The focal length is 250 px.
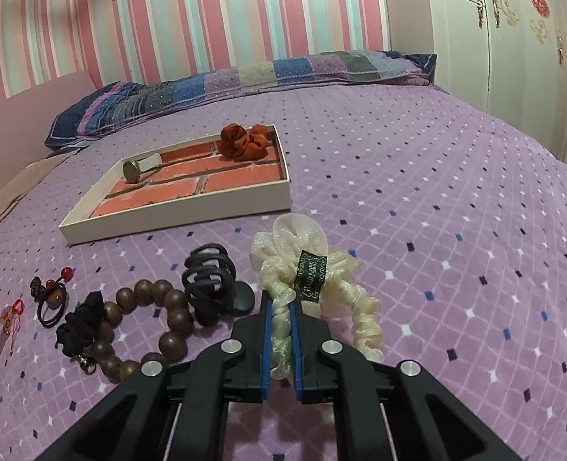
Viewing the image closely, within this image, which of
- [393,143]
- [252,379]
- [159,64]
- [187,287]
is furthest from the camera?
[159,64]

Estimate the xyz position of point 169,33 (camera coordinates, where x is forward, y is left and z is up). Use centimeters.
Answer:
(125.7, 78.6, 139.5)

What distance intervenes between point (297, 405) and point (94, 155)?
0.992 m

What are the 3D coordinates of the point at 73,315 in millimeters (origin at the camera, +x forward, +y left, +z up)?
(162, 189, -76)

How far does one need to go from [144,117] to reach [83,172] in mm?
572

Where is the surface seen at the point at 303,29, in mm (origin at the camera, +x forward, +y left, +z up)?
(1304, -144, 1334)

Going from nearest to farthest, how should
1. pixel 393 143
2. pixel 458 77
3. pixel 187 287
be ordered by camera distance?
1. pixel 187 287
2. pixel 393 143
3. pixel 458 77

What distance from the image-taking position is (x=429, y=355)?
0.410 ft

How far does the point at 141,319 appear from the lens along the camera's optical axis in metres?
0.177

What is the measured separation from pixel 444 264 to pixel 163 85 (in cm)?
156.4

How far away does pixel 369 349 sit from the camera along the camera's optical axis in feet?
0.344

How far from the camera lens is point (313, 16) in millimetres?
1238

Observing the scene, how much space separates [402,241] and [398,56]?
5.054 feet

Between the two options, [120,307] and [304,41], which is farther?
[304,41]

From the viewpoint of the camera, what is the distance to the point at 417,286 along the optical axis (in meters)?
0.170

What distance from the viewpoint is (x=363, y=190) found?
28.9 cm

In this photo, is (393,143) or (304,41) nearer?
(393,143)

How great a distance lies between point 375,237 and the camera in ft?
0.723

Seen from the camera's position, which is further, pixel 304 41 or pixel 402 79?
pixel 304 41

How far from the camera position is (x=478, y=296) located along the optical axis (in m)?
0.148

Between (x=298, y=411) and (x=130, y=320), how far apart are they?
152mm

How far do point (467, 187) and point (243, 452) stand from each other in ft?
1.183

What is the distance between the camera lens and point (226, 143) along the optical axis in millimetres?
401
